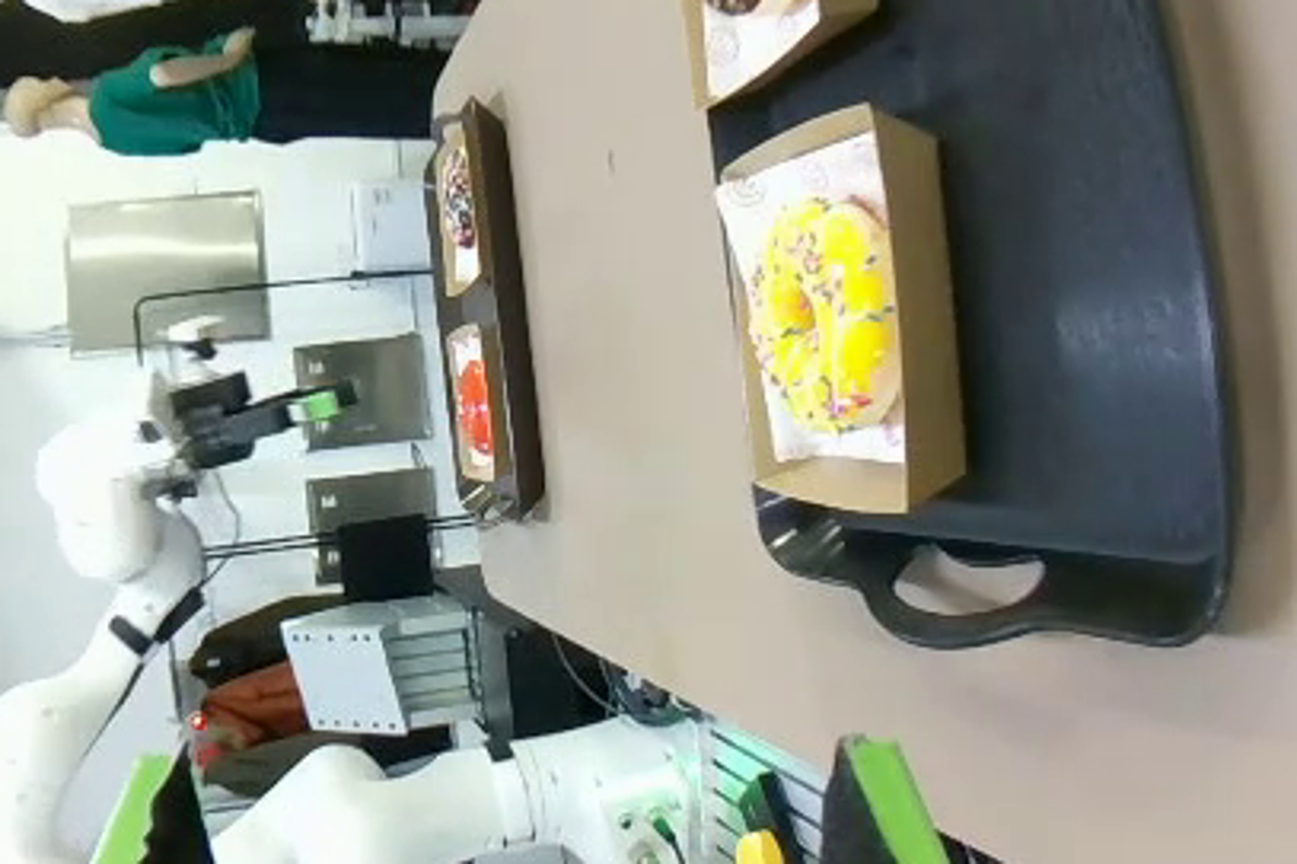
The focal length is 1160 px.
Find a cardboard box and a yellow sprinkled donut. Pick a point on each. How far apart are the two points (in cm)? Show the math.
Cardboard box: pixel (909, 154), depth ≈ 38.6 cm
Yellow sprinkled donut: pixel (823, 320), depth ≈ 43.0 cm
Offset across the image ≈ 6.0 cm
Depth offset = 43.0 - 38.6 = 4.4 cm
Distance = √(offset across the image² + depth offset²) = √(6.0² + 4.4²) = 7.4 cm
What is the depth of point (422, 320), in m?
4.51
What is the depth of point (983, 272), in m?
0.38
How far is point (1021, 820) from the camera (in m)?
0.39
